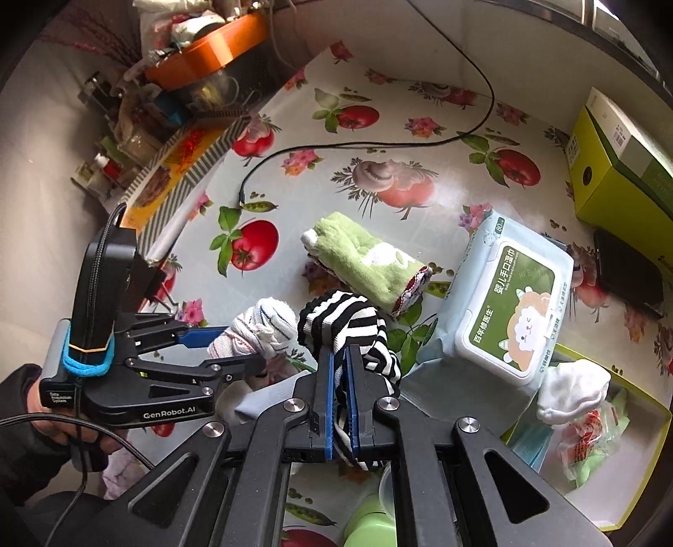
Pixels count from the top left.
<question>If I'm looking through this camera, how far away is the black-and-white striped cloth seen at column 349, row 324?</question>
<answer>0.124 m, roughly.</answer>
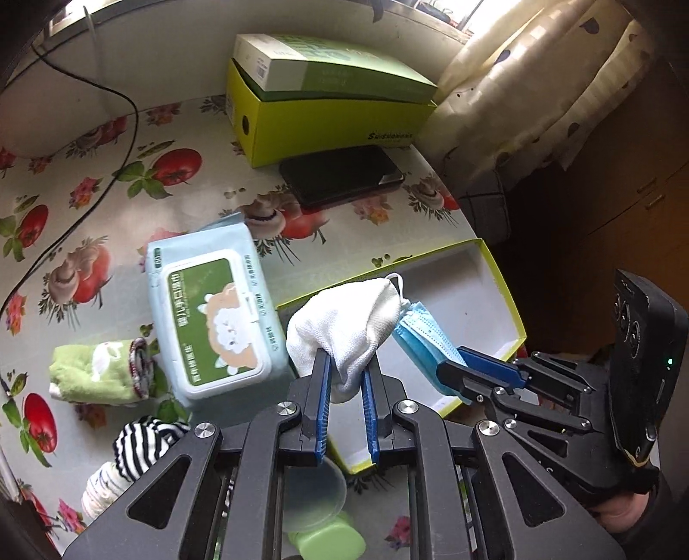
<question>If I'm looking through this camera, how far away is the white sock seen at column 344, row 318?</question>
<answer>0.113 m, roughly.</answer>
